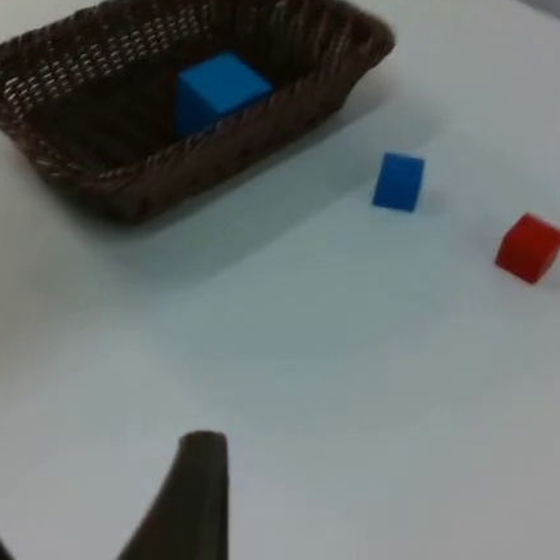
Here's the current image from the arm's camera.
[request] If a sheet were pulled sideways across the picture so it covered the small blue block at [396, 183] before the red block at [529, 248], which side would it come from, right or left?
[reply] left
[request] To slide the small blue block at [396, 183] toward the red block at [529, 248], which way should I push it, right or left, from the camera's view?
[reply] right
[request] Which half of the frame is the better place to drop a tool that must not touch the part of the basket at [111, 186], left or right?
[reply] right
